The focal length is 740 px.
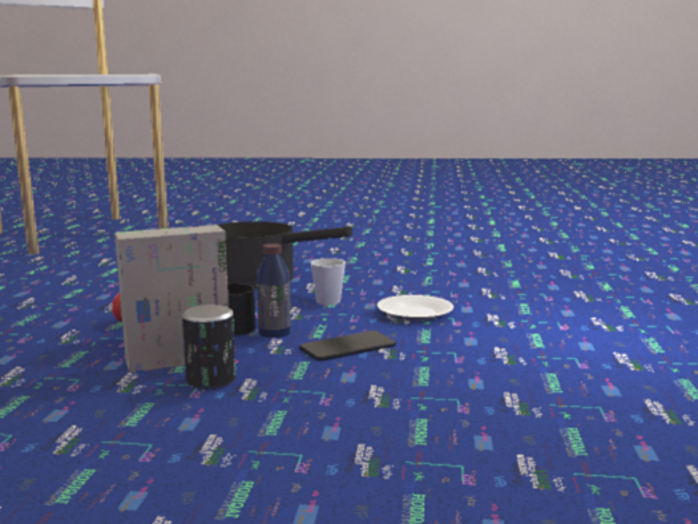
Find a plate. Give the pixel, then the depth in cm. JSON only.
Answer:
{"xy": [415, 307], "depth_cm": 145.6}

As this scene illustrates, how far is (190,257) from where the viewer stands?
3.696ft

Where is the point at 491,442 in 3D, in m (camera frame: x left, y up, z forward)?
(-0.175, -0.221, 0.915)

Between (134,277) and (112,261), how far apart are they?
81.6 centimetres

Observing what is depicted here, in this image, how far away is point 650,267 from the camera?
5.871ft

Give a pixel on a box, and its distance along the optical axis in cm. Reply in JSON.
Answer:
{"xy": [166, 289], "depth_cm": 112.2}

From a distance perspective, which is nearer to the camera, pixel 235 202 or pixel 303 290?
pixel 303 290

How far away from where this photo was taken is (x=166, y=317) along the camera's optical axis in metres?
1.132

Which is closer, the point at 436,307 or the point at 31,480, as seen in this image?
the point at 31,480

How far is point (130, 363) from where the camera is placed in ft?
3.691

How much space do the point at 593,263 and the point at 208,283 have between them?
105.9 cm

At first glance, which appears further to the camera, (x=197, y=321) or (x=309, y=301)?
(x=309, y=301)

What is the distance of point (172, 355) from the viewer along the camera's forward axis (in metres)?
1.148

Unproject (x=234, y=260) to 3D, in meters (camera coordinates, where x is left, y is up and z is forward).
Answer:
(0.246, 0.004, 1.586)

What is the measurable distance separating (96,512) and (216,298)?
0.458m

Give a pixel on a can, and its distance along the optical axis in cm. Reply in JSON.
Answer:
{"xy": [209, 346], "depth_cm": 104.6}

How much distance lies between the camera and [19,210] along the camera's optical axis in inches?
104.36

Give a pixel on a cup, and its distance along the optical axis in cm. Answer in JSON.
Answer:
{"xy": [327, 279], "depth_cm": 147.1}

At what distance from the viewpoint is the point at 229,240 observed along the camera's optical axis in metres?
1.578

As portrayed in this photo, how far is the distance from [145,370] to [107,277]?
636 mm

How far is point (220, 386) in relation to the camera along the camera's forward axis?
1065 mm
